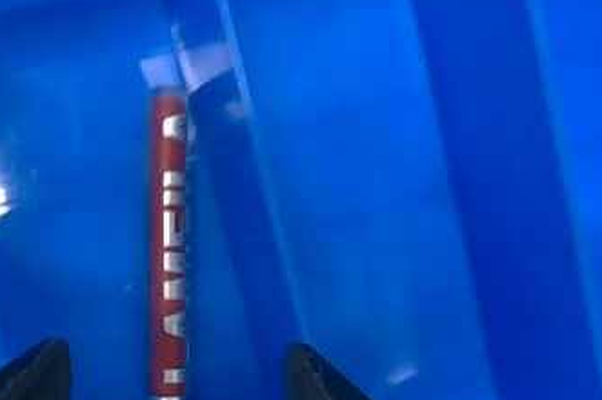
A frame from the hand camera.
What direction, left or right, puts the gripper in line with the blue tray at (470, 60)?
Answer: Right
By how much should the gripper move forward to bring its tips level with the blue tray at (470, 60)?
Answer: Approximately 4.2 in
